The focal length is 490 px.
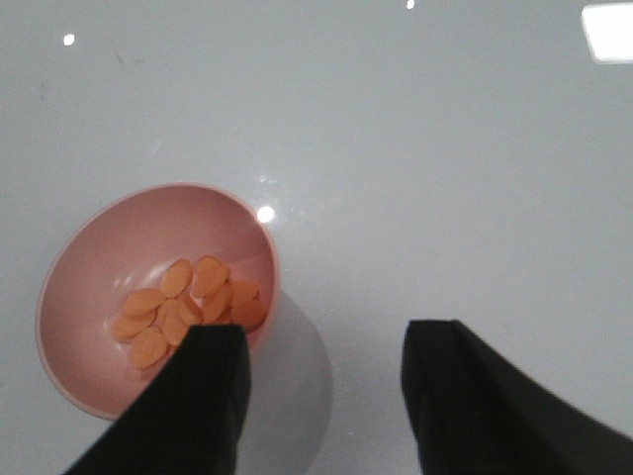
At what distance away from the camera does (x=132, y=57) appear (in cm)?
45.0

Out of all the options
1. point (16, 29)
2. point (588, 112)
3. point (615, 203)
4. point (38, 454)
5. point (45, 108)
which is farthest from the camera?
point (16, 29)

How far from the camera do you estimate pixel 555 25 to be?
1.311ft

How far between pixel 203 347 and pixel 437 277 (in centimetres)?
22.8

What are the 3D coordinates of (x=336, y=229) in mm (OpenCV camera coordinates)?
(16, 2, 332)

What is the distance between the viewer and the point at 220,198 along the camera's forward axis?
0.298 metres

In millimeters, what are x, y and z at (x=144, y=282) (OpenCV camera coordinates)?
(-111, 37, 323)

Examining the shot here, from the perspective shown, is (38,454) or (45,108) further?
(45,108)

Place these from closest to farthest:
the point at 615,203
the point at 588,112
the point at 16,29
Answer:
the point at 615,203
the point at 588,112
the point at 16,29

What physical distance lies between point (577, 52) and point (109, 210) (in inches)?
14.22

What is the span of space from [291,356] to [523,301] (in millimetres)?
142

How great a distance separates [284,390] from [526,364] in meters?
0.137

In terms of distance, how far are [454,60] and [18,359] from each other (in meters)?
0.382

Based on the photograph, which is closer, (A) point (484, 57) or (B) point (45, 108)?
(A) point (484, 57)

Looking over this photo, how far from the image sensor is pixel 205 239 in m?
0.325

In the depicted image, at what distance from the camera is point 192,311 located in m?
0.305

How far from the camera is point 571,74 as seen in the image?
37.1cm

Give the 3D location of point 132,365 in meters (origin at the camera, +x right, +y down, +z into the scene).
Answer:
(-0.109, 0.084, 0.294)

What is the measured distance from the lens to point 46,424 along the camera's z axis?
29.4 centimetres

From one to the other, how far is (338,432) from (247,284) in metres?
0.102

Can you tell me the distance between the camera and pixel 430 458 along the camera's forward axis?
0.288 ft

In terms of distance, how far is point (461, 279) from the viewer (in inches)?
11.92

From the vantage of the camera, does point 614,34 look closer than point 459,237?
No
